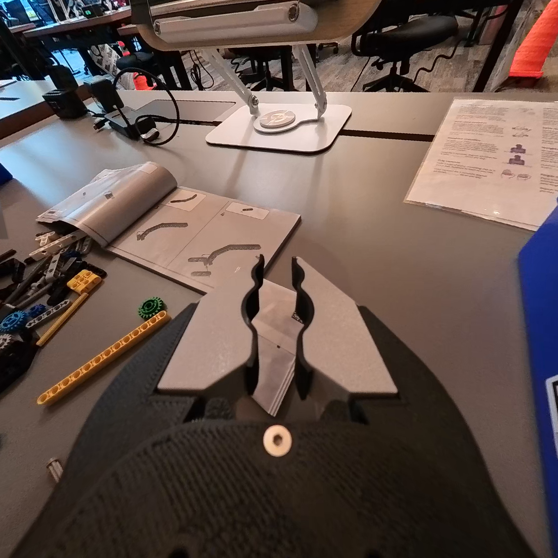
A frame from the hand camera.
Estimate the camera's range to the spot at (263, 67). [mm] 2129 millimeters.
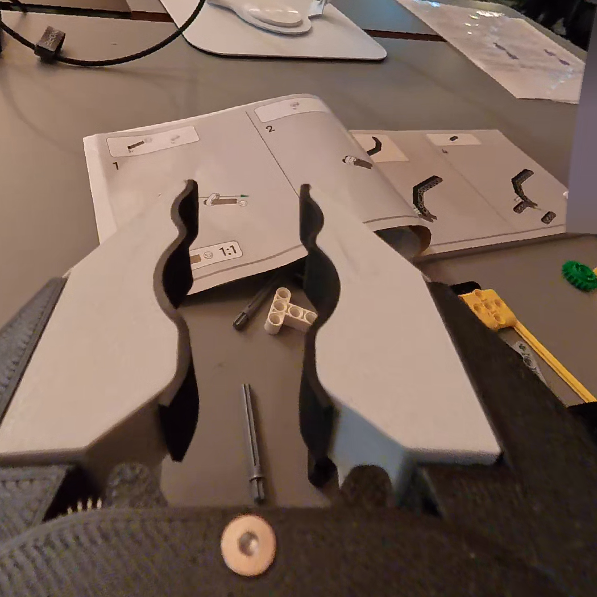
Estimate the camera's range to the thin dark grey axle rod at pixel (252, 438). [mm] 180 millimeters.
